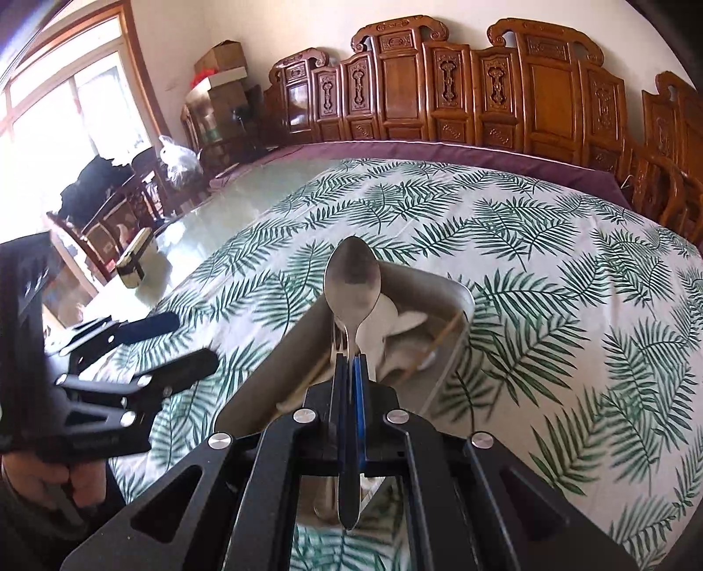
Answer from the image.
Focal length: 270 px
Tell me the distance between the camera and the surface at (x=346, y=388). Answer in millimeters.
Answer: Roughly 99 mm.
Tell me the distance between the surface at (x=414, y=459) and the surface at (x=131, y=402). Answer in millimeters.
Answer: Estimated: 121 mm.
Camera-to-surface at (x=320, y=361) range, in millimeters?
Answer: Around 244 mm.
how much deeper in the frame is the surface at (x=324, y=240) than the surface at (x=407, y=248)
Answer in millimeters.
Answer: Around 55 mm, I think.
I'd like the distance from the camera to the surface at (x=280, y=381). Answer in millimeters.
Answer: The depth is 210 mm.
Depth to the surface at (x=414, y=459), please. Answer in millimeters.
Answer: 61 mm.
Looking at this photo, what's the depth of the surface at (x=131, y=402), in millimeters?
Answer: Close to 88 mm.
